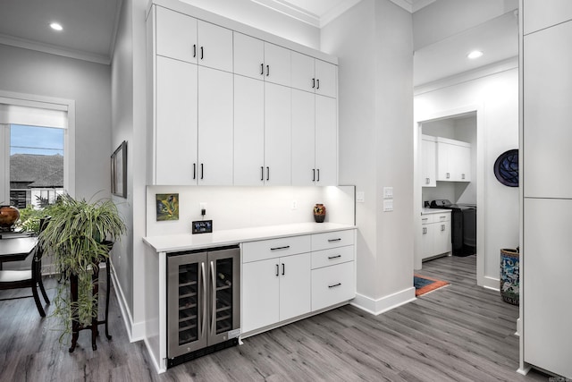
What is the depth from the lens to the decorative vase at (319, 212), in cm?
356.4
